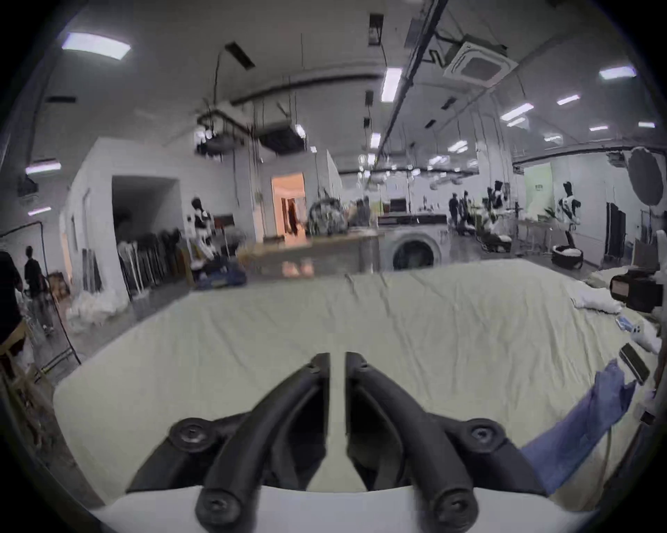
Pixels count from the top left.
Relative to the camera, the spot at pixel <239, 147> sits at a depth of 16.7 ft.
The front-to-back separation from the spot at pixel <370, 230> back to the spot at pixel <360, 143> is 19.2 ft.
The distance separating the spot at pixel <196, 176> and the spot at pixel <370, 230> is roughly 17.4 ft.
